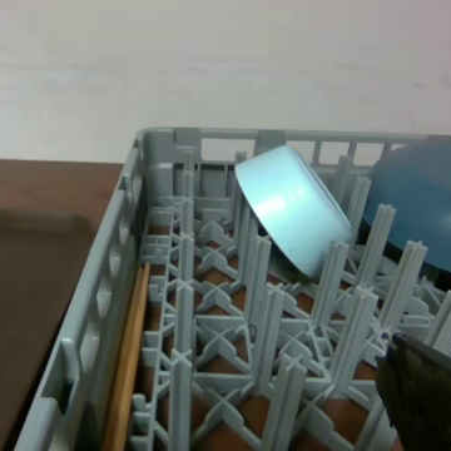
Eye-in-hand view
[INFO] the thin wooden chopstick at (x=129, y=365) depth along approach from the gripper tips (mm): 134
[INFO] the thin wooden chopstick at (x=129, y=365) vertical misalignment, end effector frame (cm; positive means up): -13
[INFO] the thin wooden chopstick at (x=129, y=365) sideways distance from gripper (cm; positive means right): -3
